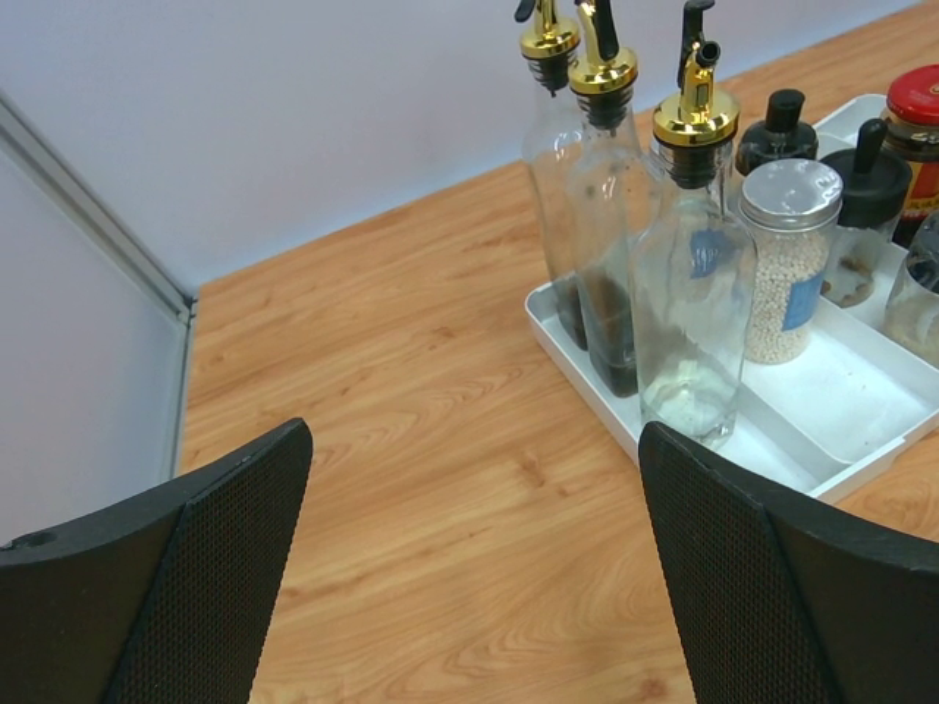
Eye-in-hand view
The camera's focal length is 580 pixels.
- Could you work out how far sideways the hand needs to shift to line up with the red-lidded jar?
- Right by 30.1cm
- Is the white divided plastic tray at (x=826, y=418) positioned less than 60cm from the arm's fingertips?
- Yes
- Give the along-axis distance from the fingertip plane to the red-lidded jar.
- 30.3cm
